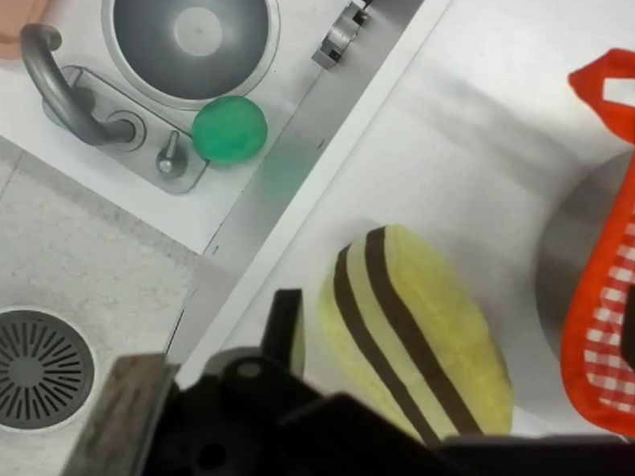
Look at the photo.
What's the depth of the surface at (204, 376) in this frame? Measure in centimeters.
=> 12.1
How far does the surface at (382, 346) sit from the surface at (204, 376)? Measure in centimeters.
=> 8.5
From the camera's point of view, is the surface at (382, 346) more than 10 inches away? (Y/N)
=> N
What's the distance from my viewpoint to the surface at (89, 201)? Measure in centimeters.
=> 106.3
